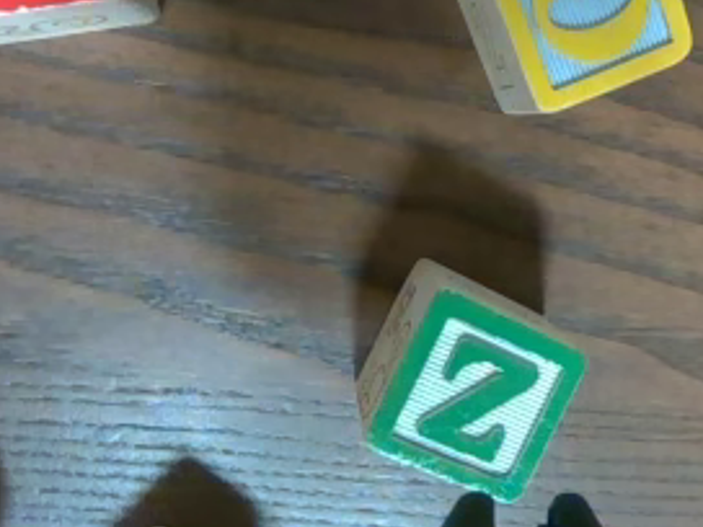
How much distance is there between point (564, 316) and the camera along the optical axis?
170 mm

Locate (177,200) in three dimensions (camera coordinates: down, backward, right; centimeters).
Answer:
(-1.2, -16.4, -3.1)

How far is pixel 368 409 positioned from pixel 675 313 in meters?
0.070

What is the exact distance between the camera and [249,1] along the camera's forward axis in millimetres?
158

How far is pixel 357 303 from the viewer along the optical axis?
168mm

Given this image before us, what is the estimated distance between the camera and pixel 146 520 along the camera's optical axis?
0.570ft

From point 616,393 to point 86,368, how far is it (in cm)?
10.5

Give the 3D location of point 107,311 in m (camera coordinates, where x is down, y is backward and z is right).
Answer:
(0.009, -0.167, -0.044)

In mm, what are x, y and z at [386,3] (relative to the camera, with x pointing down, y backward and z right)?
(-49, -159, 7)

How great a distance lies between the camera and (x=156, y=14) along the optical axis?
15.5cm

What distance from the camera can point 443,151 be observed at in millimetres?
164

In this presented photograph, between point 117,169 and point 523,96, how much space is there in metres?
0.075

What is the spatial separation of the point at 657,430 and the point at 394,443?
6.8 centimetres

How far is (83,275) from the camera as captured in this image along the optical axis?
0.543 ft

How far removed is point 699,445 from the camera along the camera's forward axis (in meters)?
0.176

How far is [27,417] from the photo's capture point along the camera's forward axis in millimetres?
170

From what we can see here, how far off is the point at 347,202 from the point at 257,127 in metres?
0.022

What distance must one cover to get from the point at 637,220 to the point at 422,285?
0.051 metres
